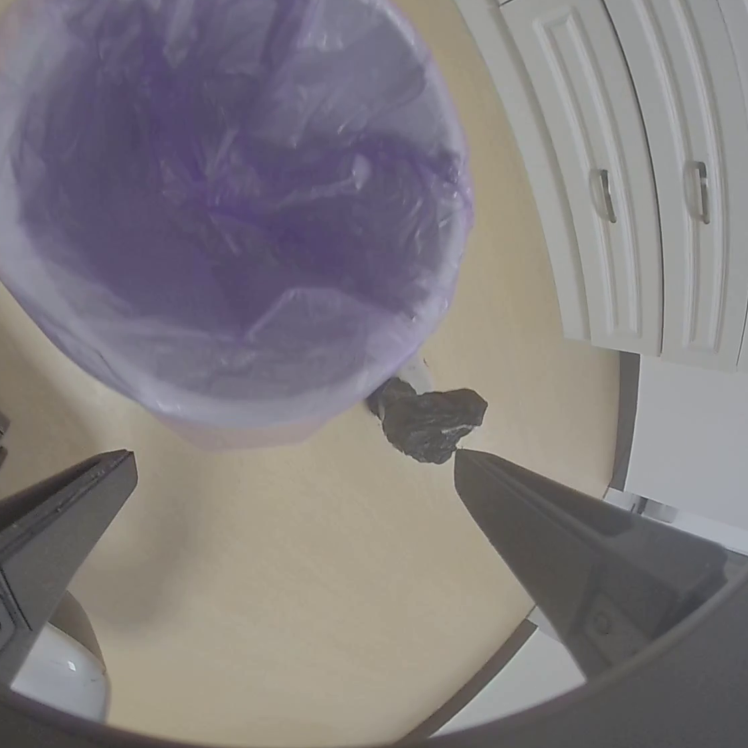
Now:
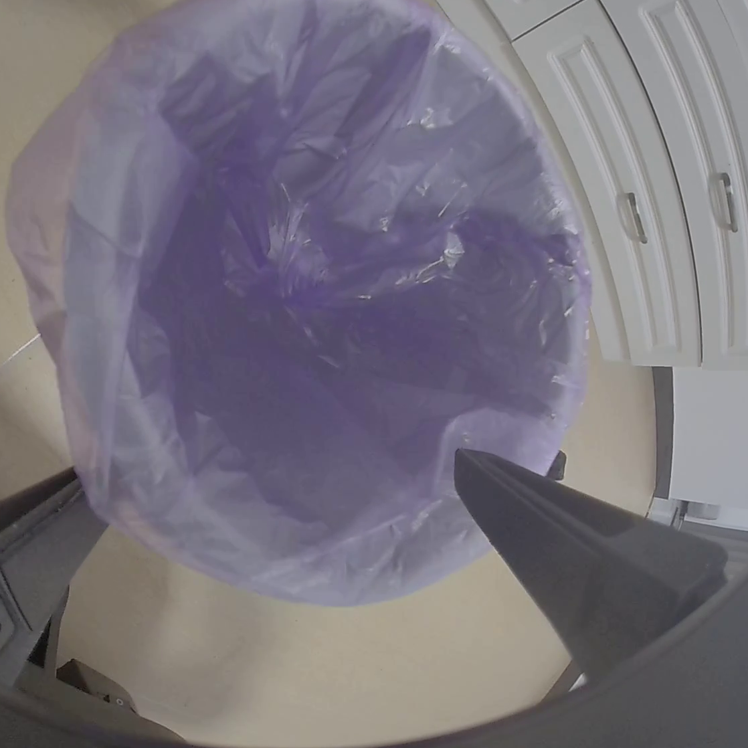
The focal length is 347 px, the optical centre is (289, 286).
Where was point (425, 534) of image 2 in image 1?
[240, 374]
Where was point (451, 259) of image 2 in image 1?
[358, 180]
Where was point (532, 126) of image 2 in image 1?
[421, 51]
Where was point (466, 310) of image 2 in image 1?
[361, 223]
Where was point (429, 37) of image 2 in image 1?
out of view
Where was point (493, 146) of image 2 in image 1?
[385, 69]
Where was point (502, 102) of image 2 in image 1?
[390, 27]
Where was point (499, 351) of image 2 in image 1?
[380, 259]
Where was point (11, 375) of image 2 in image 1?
out of view
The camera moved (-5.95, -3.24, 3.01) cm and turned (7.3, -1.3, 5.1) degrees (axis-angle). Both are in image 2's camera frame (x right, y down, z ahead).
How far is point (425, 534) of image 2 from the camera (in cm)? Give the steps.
In image 1: (240, 374)
Lens distortion: too large to triangulate
Estimated depth ~ 9.9 cm
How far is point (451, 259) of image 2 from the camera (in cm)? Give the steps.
In image 1: (358, 180)
Lens distortion: too large to triangulate
Estimated depth ~ 21.5 cm
